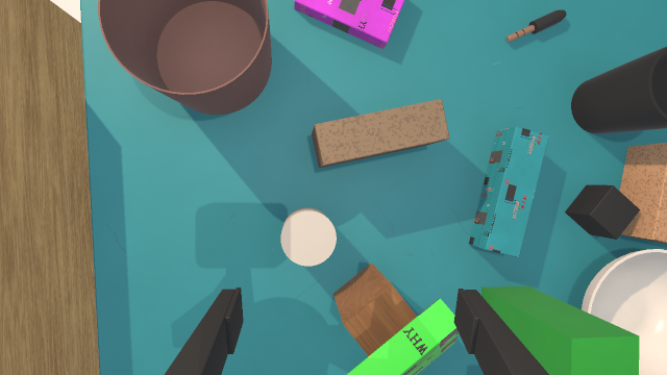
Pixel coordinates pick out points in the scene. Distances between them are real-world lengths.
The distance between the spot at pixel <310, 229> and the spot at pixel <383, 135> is 10 centimeters.
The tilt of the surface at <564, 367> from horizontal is 90 deg.
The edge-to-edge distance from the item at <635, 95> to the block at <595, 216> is 5 centimeters.
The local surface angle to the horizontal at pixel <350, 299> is 90 deg.
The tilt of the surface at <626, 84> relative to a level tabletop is 87 deg.
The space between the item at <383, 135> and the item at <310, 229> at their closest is 4 centimeters.
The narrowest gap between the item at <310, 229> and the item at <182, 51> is 11 centimeters.
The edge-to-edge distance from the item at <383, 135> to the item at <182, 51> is 6 centimeters.
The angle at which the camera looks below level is 85 deg.
